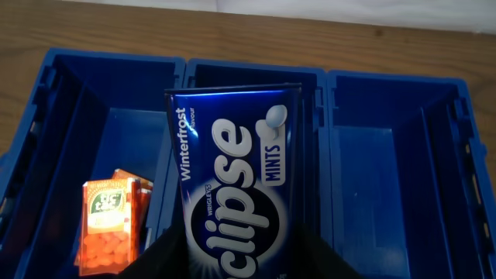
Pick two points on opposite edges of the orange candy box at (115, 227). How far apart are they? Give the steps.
Physical size ≈ 4.0 cm
Opposite edges: (81, 226), (138, 228)
Apparent size = sqrt((138 - 81)^2 + (228 - 226)^2) = 57 px
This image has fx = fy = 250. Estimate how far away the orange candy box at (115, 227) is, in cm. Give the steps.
Depth = focal length * physical size / apparent size = 250 * 4.0 / 57 = 17.5 cm
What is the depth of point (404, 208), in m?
0.224
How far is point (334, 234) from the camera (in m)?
0.145
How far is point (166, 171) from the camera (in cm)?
15.4
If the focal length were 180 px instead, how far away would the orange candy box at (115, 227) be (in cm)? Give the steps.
Depth = focal length * physical size / apparent size = 180 * 4.0 / 57 = 12.6 cm
